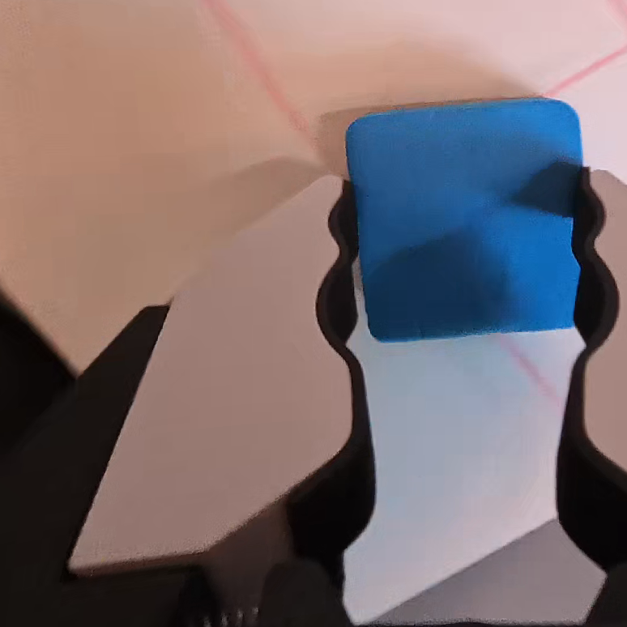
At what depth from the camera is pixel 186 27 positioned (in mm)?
160

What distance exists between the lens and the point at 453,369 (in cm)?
17.0

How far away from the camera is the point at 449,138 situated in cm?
12.9

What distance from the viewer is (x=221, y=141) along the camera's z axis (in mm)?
167

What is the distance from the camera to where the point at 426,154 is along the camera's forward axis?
13.1 centimetres

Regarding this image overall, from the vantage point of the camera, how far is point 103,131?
0.175 m

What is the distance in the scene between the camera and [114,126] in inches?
6.85

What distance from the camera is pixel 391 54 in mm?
147
